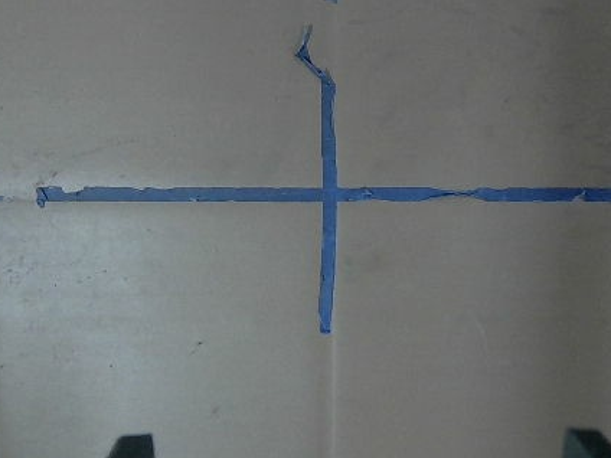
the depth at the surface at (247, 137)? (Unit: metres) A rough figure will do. 0.47
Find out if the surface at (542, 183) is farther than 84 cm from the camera No
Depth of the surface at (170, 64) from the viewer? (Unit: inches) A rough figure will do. 18
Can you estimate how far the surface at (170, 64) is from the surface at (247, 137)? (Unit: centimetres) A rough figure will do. 7
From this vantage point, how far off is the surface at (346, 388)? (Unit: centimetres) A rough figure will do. 49
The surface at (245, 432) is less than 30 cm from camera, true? No
